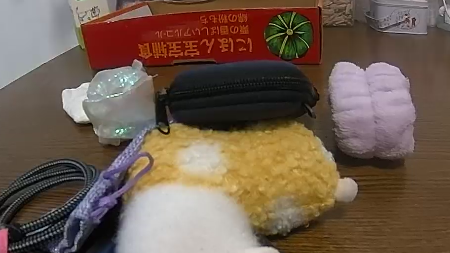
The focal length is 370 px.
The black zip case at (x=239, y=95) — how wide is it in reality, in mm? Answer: Just about 32 millimetres.
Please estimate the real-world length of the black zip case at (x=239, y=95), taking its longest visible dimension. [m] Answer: I'd guess 0.077 metres.
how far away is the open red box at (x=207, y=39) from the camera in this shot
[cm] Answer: I'd say 43.7 centimetres.
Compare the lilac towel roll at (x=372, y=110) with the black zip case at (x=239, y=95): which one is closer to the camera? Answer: I'd say the black zip case.
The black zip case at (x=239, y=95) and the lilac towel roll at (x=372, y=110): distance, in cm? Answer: They're about 9.4 centimetres apart.
